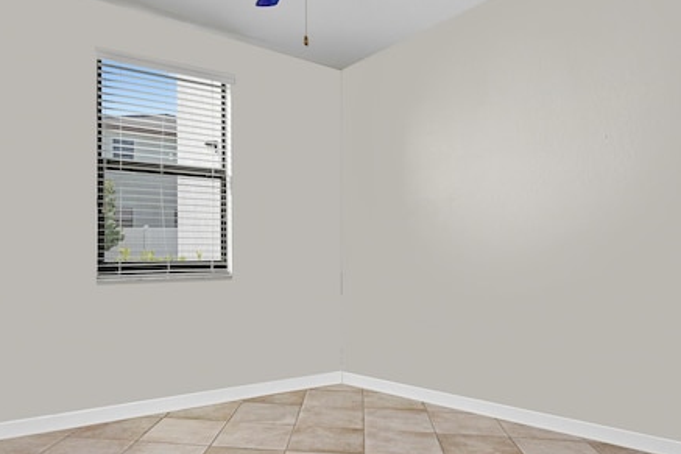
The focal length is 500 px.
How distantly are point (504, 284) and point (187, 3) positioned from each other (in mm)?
2612

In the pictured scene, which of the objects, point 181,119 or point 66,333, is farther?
point 181,119

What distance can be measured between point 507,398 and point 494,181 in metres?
1.31

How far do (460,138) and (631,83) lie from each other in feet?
3.14

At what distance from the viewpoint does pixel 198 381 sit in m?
3.16

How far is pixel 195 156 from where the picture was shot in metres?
3.31

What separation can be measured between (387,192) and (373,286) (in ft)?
2.29

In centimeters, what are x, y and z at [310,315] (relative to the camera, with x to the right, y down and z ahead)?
(-23, 68, 378)

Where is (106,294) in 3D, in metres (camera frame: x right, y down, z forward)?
(-1.38, 0.40, 2.81)

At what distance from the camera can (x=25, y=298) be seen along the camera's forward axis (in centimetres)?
252

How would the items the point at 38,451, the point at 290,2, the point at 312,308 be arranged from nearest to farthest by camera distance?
1. the point at 38,451
2. the point at 290,2
3. the point at 312,308

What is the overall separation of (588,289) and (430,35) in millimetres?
1916

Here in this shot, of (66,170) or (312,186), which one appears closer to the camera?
(66,170)

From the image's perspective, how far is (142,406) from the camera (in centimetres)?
289

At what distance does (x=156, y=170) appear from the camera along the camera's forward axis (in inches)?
123

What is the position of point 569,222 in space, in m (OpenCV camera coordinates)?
(1.23, -0.02, 2.87)

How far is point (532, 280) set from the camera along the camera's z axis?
2.99 m

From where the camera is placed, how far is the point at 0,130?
2.48m

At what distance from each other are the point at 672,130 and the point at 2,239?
11.1 ft

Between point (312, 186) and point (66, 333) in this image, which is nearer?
point (66, 333)

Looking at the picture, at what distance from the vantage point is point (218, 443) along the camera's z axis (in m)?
2.50

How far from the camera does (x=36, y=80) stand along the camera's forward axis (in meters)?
2.61

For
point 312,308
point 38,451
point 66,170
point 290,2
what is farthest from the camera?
point 312,308
